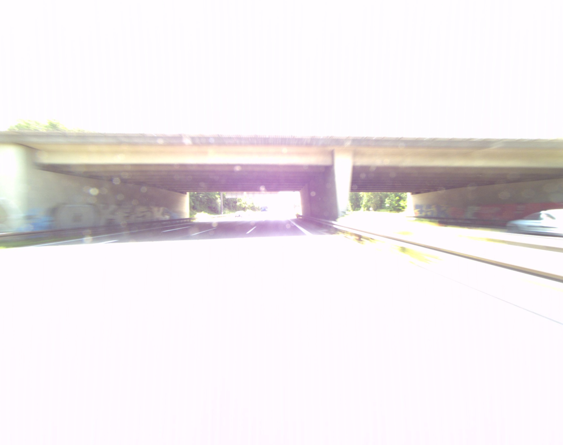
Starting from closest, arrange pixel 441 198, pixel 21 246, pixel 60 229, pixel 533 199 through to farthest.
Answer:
pixel 21 246, pixel 60 229, pixel 533 199, pixel 441 198

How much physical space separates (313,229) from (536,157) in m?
18.0

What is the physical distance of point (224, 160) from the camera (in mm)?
15927

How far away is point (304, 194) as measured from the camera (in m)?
35.3

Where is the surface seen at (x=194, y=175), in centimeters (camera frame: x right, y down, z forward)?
(-819, -448, 2114)

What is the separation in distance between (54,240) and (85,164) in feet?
18.0

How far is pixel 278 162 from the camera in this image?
16.2 meters

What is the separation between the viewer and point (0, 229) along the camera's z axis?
14.0 meters

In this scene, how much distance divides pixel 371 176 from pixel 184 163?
17369 mm

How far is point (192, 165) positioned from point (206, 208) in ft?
153

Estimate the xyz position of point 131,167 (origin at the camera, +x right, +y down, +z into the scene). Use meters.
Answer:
(-12.21, -4.45, 18.04)

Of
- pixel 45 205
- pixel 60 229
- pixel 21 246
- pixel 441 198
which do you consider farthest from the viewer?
pixel 441 198

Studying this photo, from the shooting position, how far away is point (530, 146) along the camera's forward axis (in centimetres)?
1625

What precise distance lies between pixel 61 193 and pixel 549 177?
43658 millimetres

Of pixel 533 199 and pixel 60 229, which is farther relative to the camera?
pixel 533 199

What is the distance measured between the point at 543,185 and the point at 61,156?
1614 inches

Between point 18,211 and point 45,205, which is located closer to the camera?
point 18,211

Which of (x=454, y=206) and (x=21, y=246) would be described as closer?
(x=21, y=246)

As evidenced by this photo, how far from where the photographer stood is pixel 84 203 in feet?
61.5

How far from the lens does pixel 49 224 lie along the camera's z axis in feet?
51.7

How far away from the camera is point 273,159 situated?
16.2m

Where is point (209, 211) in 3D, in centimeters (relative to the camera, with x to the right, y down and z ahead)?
(-1922, -292, 6048)

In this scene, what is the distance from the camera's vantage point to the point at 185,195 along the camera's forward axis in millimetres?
39639
